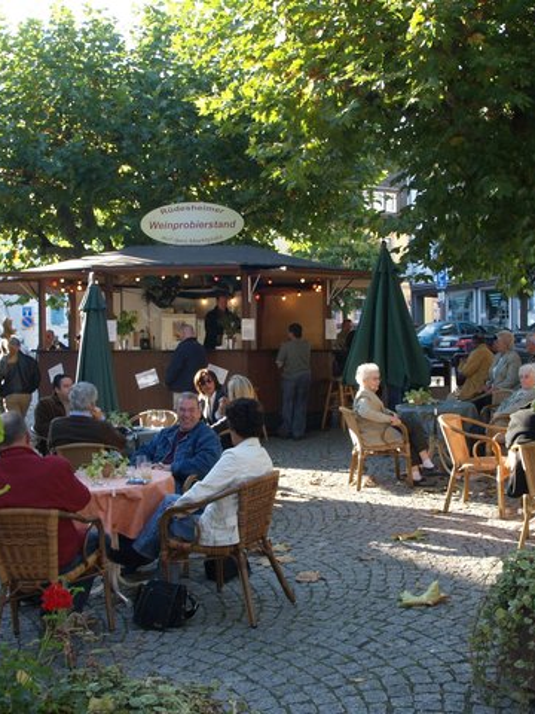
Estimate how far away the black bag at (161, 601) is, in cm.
517.6
